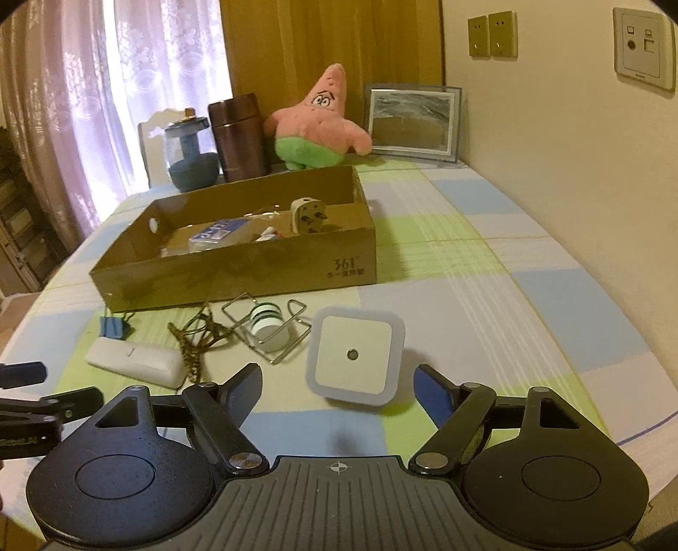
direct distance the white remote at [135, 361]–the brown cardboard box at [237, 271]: 5.5 in.
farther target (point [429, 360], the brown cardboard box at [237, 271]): The brown cardboard box at [237, 271].
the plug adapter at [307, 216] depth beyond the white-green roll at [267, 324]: 5.5 in.
